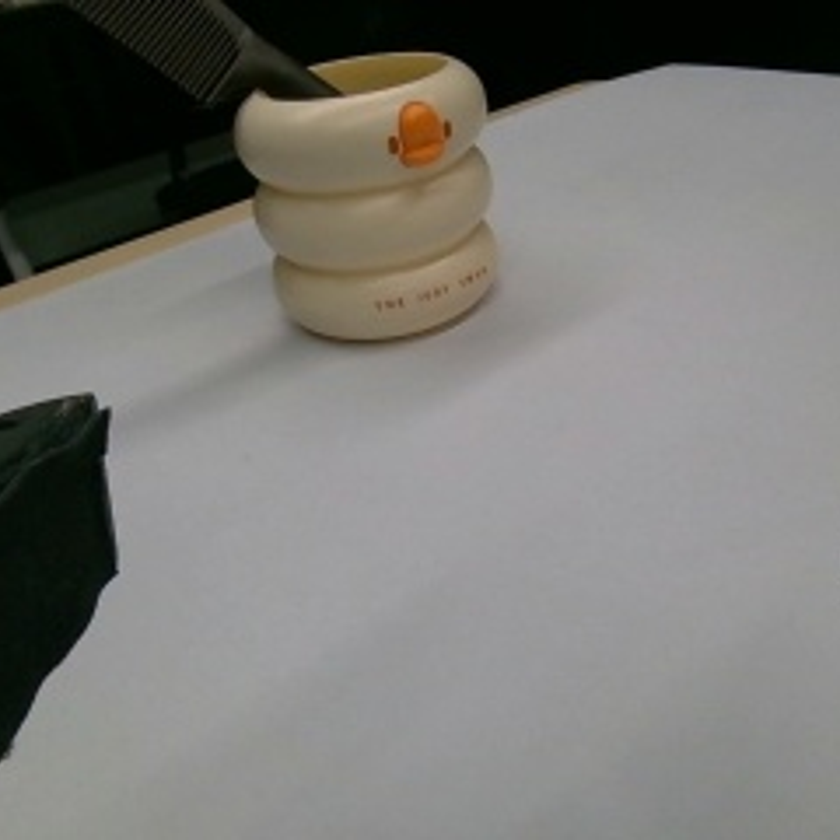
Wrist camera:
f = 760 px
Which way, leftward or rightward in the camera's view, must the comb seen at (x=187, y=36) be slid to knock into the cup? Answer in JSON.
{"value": "rightward"}
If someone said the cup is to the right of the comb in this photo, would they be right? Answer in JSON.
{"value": "yes"}
